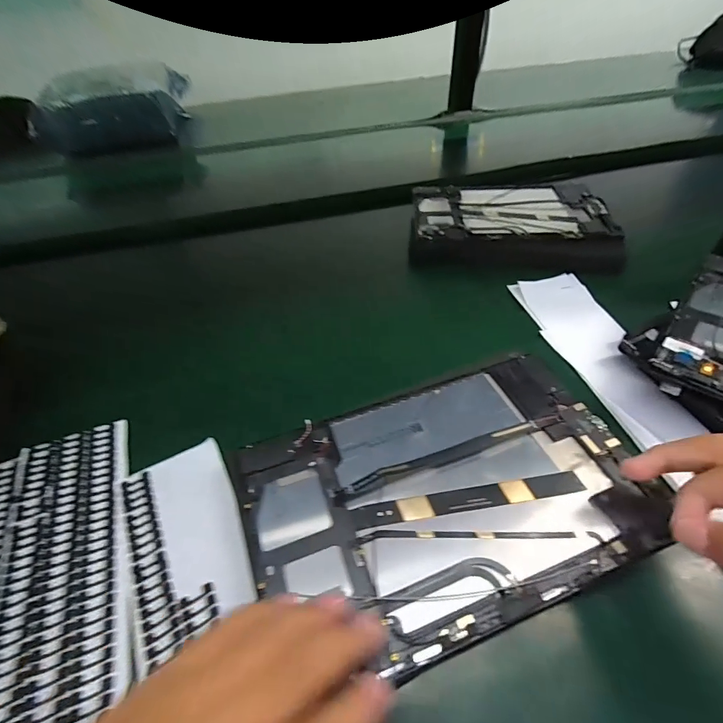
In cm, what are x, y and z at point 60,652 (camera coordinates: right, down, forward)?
(-16.2, 15.7, 20.6)

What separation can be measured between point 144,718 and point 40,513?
20.6 centimetres

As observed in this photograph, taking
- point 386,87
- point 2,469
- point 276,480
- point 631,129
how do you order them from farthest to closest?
1. point 631,129
2. point 386,87
3. point 2,469
4. point 276,480

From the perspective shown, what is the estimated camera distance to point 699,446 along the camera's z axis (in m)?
0.19

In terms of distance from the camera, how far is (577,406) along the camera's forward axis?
27.1 centimetres

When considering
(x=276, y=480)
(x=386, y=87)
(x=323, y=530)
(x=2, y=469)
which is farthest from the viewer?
(x=386, y=87)

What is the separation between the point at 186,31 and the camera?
1.80m

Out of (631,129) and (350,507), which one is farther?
(631,129)

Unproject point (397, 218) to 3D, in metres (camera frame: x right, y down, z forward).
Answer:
(0.047, -0.186, 0.498)

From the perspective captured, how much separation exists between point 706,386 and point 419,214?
361 millimetres

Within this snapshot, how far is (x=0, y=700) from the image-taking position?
19.2 cm

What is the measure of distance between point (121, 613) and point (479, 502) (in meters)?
0.22

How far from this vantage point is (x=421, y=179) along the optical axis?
37.06 inches

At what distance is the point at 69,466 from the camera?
28.0 centimetres

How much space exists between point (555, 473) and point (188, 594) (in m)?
0.23

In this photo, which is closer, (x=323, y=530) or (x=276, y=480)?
(x=323, y=530)

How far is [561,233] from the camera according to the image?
45.3cm

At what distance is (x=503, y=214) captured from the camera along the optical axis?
1.632 feet

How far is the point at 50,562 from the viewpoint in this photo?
235mm

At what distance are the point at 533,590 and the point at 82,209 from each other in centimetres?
103.4

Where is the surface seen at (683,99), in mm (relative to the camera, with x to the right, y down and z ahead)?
(949, -773, 1129)

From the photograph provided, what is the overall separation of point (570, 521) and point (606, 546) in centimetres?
2.0

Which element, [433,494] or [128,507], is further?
[128,507]
